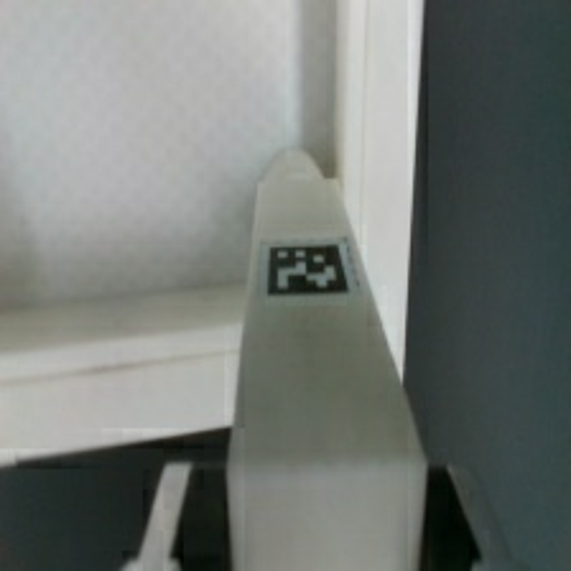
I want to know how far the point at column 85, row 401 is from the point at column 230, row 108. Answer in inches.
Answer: Just about 3.7 inches.
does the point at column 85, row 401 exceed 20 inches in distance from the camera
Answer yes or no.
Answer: no
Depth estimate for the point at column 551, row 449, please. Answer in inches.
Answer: The depth is 9.1 inches.
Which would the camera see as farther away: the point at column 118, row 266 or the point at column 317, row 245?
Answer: I think the point at column 118, row 266.
